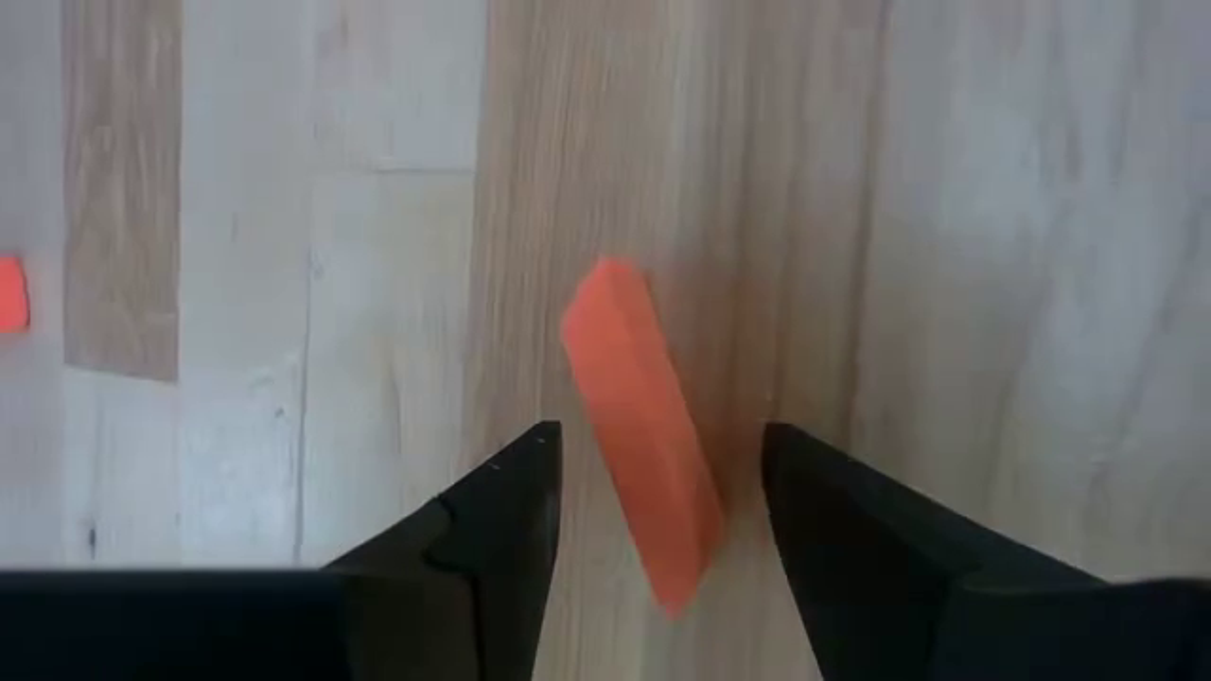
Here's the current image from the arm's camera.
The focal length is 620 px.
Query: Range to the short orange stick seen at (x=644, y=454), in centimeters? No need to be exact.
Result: Roughly 10 centimeters.
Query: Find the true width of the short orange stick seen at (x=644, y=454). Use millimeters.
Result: Something like 18 millimeters.
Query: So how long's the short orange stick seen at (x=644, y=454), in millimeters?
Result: Roughly 57 millimeters.
